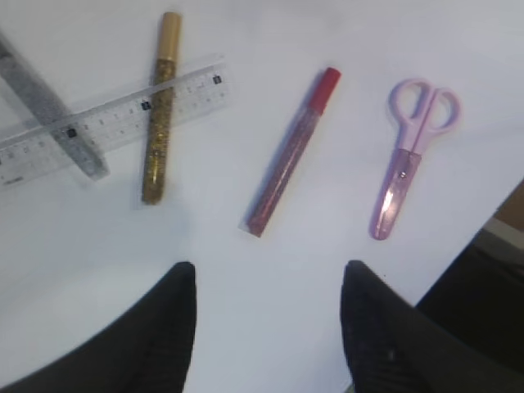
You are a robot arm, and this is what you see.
(1) For the TCP to reach the silver glue pen seen at x=48, y=110, what translation is needed in the TCP frame?
Solution: Left by 14.4 centimeters, up by 2.1 centimeters, forward by 16.5 centimeters
(2) If the jaws kept going straight ahead, would they pass within 4 centimeters of the red glue pen seen at x=290, y=152? Answer yes or no.
Solution: Yes
(3) Tell me the distance from the viewpoint to the red glue pen seen at x=290, y=152.
Solution: 28.3 centimeters
